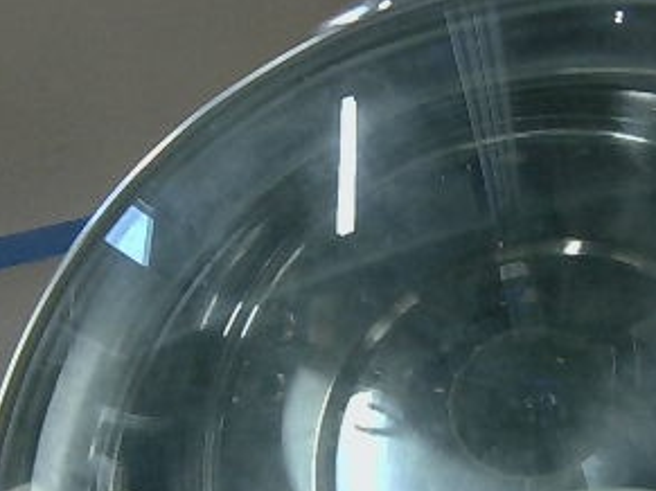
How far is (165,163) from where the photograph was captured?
7.58 inches

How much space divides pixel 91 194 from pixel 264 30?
74 millimetres

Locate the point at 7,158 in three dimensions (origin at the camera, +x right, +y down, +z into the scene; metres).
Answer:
(-0.099, -0.026, 0.339)

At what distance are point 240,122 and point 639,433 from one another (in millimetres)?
126

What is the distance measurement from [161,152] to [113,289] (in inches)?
1.10

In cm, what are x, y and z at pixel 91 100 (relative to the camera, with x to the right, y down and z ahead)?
(-7.2, -4.4, 33.3)

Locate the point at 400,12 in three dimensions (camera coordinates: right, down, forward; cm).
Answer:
(1.3, -4.1, 18.6)

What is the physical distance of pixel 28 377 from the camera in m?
0.196

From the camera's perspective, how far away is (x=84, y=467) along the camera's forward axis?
206 mm

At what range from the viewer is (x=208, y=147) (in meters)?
0.194

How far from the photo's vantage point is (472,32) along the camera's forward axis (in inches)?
7.51

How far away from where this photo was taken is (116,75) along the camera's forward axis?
33.1 centimetres

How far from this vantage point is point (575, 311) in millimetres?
242

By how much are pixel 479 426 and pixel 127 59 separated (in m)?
0.161

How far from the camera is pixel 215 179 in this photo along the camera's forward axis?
0.652 ft

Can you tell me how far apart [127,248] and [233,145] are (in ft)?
0.089

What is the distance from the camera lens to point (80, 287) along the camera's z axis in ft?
0.642
